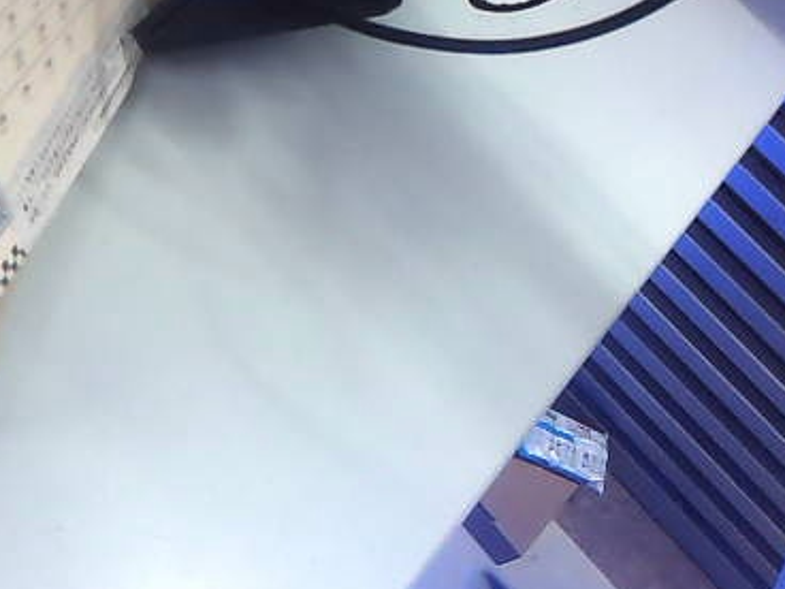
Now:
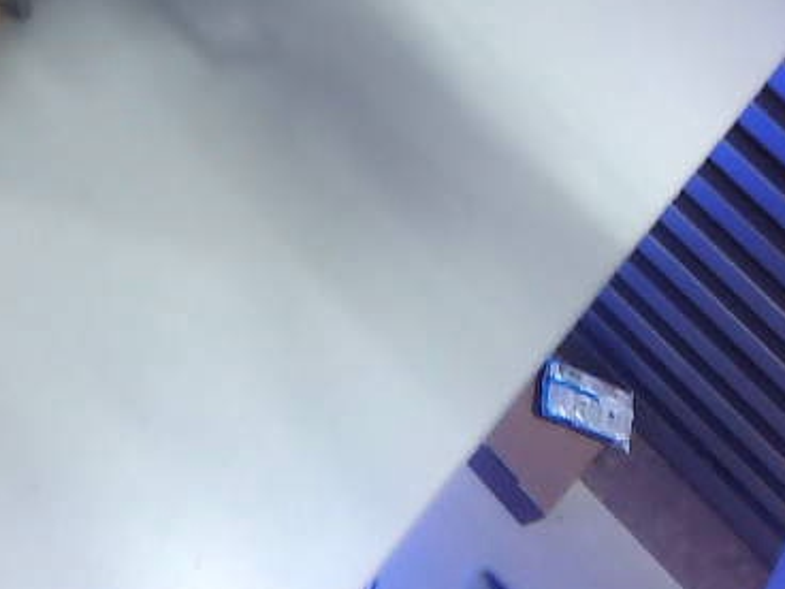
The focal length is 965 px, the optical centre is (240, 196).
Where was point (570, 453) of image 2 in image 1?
[546, 493]
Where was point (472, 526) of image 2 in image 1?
[448, 563]
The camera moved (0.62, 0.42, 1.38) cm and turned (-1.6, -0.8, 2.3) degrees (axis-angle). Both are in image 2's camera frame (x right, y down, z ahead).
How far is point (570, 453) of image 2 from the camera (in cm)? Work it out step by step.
Same point in image 1: (546, 493)
Lens distortion: small
With the camera's turn undone = (546, 493) rotated by (1.6, 0.8, -2.3) degrees = (570, 452)
Shift in y = 452 - 453 = -1 px, too small to triangulate
Depth ~ 108.5 cm
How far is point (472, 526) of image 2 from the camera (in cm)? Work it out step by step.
Same point in image 1: (448, 563)
Lens distortion: small
With the camera's turn undone = (448, 563) rotated by (1.6, 0.8, -2.3) degrees = (474, 525)
Shift in x = 474 - 472 = 2 px, too small to triangulate
Depth ~ 107.0 cm
